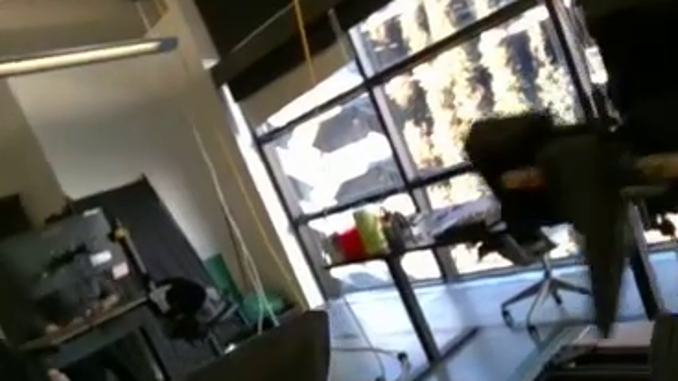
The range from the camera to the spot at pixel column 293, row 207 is 555 cm.
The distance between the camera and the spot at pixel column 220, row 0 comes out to 501 cm.
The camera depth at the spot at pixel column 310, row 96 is 501 cm.
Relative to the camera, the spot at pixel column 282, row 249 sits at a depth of 540 cm.
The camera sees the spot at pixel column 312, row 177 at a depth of 529 cm.
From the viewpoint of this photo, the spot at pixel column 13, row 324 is 316 cm away.
